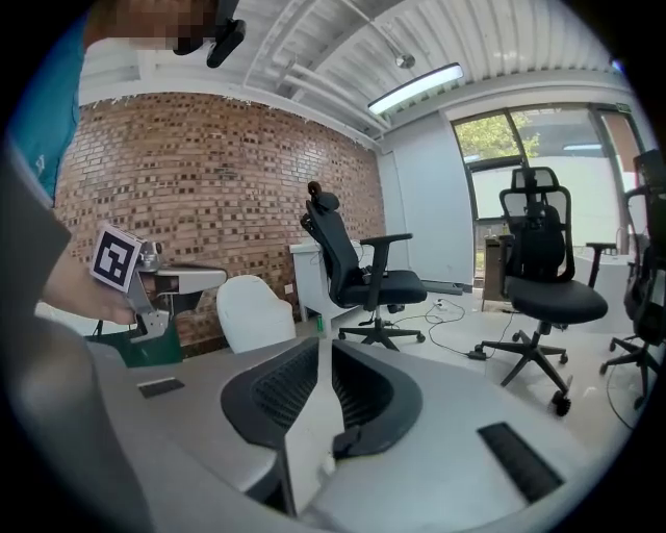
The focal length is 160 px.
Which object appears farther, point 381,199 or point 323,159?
point 381,199

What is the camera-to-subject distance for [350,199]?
7.001ft

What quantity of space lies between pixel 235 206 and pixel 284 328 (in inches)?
43.43

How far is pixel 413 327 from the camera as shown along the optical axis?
126.4 centimetres

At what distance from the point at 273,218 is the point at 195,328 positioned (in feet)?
4.010

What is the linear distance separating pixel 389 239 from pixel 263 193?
4.205 feet

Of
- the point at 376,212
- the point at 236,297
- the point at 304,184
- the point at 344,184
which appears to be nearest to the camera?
the point at 236,297

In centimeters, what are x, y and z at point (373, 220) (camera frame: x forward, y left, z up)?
(247.7, -69.0, 65.7)

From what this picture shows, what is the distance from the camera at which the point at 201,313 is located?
1.052 meters

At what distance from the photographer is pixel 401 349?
1012 mm

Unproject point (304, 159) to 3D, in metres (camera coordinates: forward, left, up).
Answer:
(1.635, 0.308, 1.171)

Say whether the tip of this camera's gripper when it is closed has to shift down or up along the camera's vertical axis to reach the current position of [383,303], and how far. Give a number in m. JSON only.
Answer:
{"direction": "down", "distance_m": 0.169}

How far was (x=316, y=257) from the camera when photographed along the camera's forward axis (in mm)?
1263

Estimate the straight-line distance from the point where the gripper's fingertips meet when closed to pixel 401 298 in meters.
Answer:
0.735

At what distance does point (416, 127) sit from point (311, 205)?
2.548m

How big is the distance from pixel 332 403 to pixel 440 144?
3.114 m

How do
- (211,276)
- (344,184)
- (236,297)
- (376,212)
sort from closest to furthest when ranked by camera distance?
(211,276), (236,297), (344,184), (376,212)

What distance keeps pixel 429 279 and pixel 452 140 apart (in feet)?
7.013

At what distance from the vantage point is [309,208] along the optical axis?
886 millimetres

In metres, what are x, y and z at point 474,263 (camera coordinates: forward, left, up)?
(1.729, -1.983, -0.050)

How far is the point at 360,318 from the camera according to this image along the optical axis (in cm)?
161.3

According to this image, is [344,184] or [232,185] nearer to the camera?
[232,185]

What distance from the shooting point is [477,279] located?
5.971 ft

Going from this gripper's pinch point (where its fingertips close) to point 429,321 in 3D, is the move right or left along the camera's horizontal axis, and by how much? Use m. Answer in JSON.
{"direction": "right", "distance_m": 0.953}

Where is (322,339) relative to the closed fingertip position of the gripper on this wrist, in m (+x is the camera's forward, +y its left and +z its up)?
(1.170, 0.069, -0.640)

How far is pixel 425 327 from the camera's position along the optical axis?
122.9 centimetres
